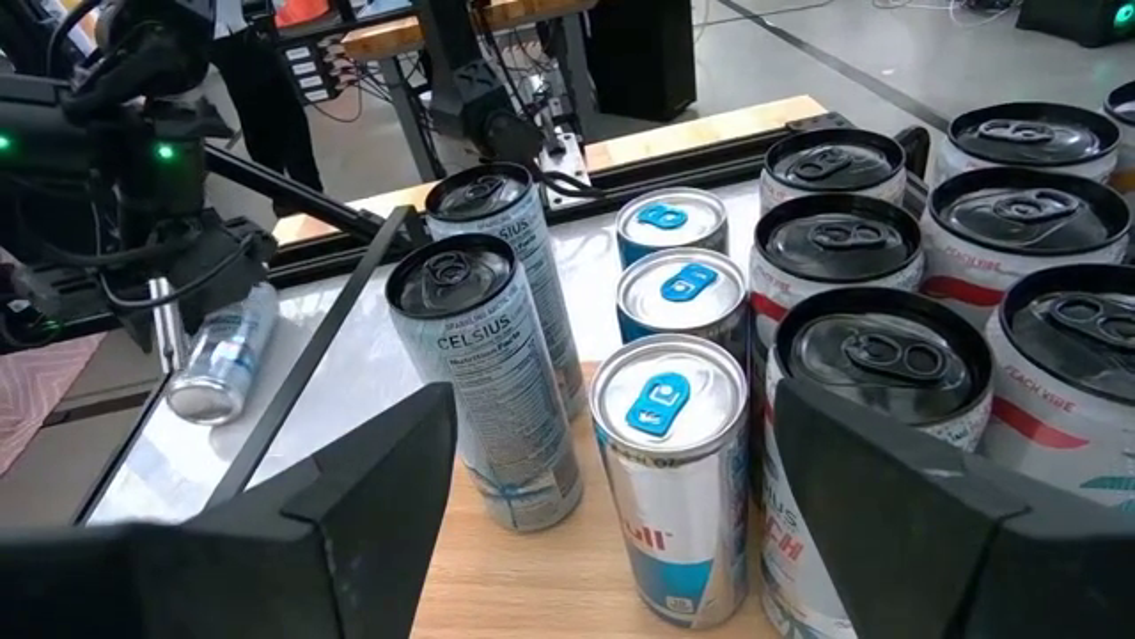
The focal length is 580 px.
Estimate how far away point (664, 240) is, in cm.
26.5
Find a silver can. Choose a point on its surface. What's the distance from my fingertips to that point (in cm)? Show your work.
Where the fingertips would meet: at (622, 417), depth ~ 10.9 cm
Silver can: at (667, 387), depth ~ 19.6 cm
Ahead = object depth - fingertip depth = 19.6 - 10.9 = 8.7 cm
Right of the fingertips ~ 2.4 cm
Down from the fingertips ~ 0.5 cm
Distance = sqrt(ahead**2 + right**2 + down**2) = sqrt(8.7**2 + 2.4**2 + 0.5**2) = 9.0 cm
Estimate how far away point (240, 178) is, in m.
0.601
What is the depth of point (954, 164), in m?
0.228
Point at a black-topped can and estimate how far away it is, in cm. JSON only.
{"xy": [829, 160], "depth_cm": 25.4}
